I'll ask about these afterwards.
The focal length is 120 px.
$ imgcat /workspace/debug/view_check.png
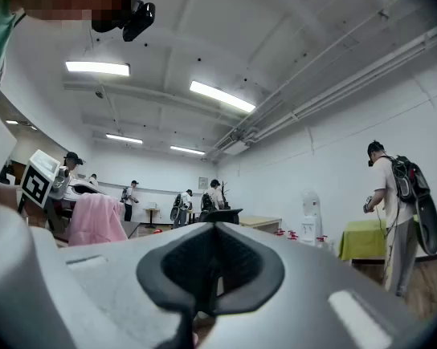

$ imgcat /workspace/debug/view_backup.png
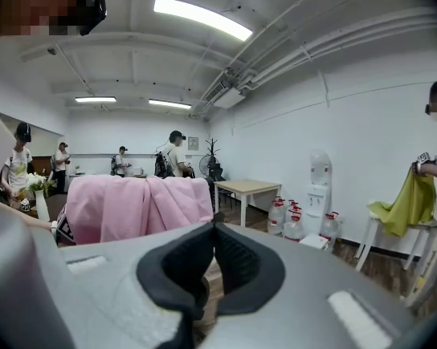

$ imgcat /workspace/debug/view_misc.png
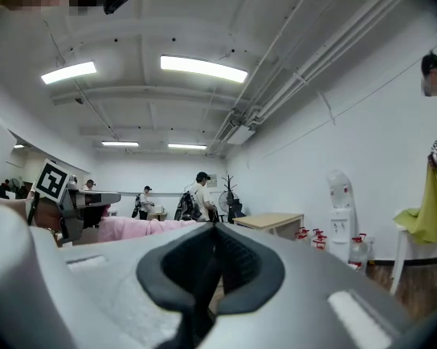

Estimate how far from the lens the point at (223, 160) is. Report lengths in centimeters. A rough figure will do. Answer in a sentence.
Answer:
It's roughly 587 centimetres from the lens.
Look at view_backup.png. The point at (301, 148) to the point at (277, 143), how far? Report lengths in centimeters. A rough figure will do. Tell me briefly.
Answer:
Straight line: 54 centimetres.
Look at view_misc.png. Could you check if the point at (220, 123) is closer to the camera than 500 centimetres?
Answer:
Yep
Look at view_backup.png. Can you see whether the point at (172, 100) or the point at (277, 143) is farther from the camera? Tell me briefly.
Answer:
The point at (172, 100).
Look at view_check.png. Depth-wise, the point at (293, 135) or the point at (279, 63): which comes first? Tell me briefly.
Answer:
The point at (279, 63), by the look of it.
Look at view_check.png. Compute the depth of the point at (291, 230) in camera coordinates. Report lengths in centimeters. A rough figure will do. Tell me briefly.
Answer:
243 centimetres, roughly.
